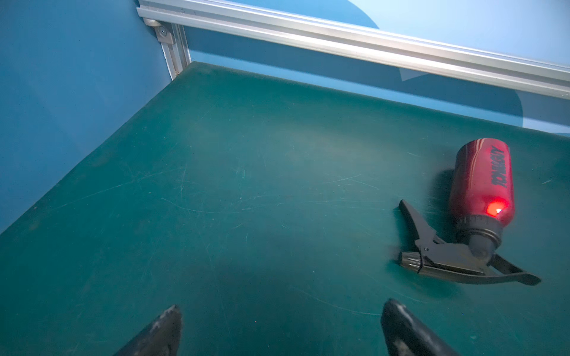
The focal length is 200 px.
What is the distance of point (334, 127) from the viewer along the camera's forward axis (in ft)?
0.978

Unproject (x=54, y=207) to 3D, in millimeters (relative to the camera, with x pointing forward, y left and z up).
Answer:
(183, 210, -13)

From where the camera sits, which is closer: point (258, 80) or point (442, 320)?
point (442, 320)

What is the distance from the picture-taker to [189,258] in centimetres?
16.8

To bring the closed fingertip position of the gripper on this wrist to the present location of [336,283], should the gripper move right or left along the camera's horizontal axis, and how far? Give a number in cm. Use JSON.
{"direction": "right", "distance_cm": 4.7}

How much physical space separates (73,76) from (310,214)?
0.315 m

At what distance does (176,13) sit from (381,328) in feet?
1.403

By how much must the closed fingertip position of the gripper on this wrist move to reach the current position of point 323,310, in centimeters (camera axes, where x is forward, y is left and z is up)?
(6.1, -3.3, -3.6)

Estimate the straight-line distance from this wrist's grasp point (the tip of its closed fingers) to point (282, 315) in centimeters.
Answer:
6.7

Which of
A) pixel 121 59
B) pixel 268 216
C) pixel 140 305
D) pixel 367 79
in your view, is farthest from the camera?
pixel 367 79

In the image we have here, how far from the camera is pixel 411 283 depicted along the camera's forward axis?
173mm

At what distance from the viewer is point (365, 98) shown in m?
0.358

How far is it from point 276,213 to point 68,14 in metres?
0.315

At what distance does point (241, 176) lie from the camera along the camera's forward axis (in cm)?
22.5

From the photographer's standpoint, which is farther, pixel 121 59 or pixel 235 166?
pixel 121 59

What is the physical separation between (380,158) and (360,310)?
183 mm

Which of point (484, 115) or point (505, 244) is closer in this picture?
point (505, 244)

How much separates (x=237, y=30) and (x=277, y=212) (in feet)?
0.843

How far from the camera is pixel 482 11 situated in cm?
27.0

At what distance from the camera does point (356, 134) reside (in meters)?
0.293

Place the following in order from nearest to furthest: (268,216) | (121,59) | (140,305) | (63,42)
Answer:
(140,305) → (268,216) → (63,42) → (121,59)

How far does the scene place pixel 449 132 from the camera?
322mm

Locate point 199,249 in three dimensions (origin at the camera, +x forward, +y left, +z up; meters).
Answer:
(0.174, 0.072, -0.047)

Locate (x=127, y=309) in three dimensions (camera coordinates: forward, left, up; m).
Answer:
(0.143, 0.112, -0.079)

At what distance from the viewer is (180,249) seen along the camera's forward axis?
172mm

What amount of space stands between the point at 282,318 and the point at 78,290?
15.3cm

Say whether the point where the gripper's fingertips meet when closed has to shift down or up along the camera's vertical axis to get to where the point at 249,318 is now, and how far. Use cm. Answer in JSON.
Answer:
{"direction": "down", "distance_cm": 3.7}
